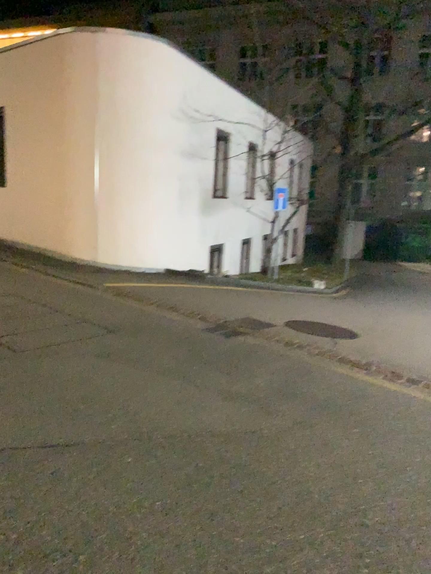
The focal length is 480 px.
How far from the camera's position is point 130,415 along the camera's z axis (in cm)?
346

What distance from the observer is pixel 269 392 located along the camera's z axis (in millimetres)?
4113

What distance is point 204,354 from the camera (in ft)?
16.2

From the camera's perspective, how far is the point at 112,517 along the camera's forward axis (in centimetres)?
235

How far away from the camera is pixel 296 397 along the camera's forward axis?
407 cm

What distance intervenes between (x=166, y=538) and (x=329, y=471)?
1.19m

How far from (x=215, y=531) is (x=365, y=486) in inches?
40.9

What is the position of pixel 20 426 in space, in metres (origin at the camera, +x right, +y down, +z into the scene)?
(-1.28, 0.96, 3.13)

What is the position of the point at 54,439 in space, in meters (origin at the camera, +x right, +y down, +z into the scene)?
(-1.02, 1.01, 3.02)

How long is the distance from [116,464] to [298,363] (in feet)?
8.40

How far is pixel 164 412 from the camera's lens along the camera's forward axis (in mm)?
3547

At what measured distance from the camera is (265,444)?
3.23m

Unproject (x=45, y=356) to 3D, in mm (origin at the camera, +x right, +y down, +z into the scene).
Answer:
(-1558, 697, 4379)

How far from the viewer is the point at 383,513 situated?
261 centimetres

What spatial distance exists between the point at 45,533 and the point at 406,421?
280 centimetres

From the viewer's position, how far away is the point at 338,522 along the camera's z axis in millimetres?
2496
